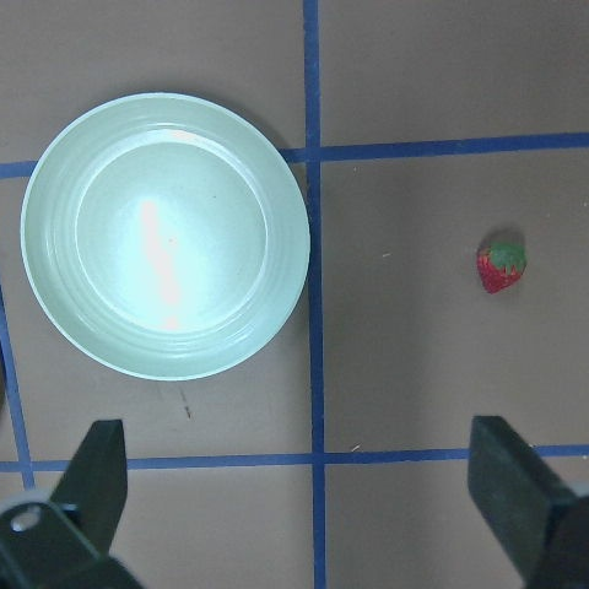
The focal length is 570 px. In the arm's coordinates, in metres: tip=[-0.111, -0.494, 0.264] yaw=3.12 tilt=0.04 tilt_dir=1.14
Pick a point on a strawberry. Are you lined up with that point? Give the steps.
Strawberry: pixel (500, 260)
Spot straight below the gripper: (285, 264)
Offset right in the image: about 0.144 m
Offset up in the image: about 0.002 m
Image right, in the arm's axes = (cos(yaw), sin(yaw)) = (cos(3.12), sin(3.12)) = (-1.000, 0.022)
Image up, in the arm's axes = (-sin(yaw), cos(yaw)) = (-0.022, -1.000)
Move = offset right * image right + offset up * image up = 0.144 * (-1.000, 0.022) + 0.002 * (-0.022, -1.000) = (-0.144, 0.001) m
New position = tip + move = (-0.111, -0.494) + (-0.144, 0.001) = (-0.255, -0.493) m
Length of the move = sqrt((-0.144)^2 + 0.001^2) = 0.144 m
Lined up (within 0.02 m)? 0.144 >= 0.02, so no
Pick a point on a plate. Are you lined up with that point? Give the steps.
Plate: pixel (165, 217)
Spot straight below the gripper: (285, 264)
Offset right in the image: about -0.084 m
Offset up in the image: about 0.032 m
Image right, in the arm's axes = (cos(yaw), sin(yaw)) = (cos(3.12), sin(3.12)) = (-1.000, 0.022)
Image up, in the arm's axes = (-sin(yaw), cos(yaw)) = (-0.022, -1.000)
Move = offset right * image right + offset up * image up = -0.084 * (-1.000, 0.022) + 0.032 * (-0.022, -1.000) = (0.083, -0.034) m
New position = tip + move = (-0.111, -0.494) + (0.083, -0.034) = (-0.028, -0.528) m
Length of the move = sqrt(0.083^2 + (-0.034)^2) = 0.090 m
Lined up (within 0.02 m)? 0.090 >= 0.02, so no
